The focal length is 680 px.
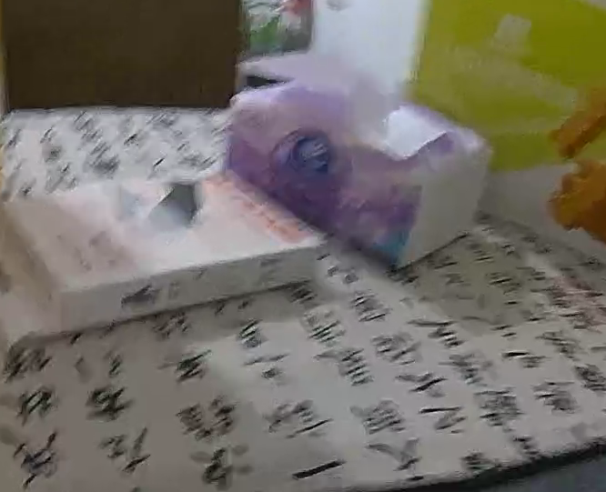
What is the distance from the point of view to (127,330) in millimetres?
277

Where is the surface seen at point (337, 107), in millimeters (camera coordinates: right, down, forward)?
(20, -74, 363)

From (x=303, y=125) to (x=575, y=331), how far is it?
18.9 centimetres

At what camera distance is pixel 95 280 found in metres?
0.266

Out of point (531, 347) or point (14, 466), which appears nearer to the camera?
point (14, 466)

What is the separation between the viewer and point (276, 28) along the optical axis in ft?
6.218

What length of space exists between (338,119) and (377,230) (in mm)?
62

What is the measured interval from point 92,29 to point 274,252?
0.816m

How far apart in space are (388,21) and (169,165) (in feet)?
4.491

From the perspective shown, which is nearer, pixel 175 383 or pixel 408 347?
pixel 175 383

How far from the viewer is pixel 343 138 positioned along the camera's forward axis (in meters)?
0.361

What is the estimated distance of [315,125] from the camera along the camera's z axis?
371 mm

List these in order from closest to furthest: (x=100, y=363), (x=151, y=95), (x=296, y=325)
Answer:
(x=100, y=363) → (x=296, y=325) → (x=151, y=95)

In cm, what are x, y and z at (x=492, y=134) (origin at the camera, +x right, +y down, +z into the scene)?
(13.0, -7.8, 44.7)

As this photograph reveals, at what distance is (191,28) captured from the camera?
1046 millimetres

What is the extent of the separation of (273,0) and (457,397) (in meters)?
1.818

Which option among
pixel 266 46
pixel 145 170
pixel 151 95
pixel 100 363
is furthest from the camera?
pixel 266 46

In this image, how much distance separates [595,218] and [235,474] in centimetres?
33.7

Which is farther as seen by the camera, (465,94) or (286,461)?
(465,94)

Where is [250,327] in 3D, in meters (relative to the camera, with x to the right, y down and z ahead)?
(-0.023, 0.036, 0.297)

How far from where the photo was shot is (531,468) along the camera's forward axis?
247 millimetres

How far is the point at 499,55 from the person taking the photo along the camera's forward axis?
42.4cm

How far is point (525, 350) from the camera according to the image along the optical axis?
1.096 feet
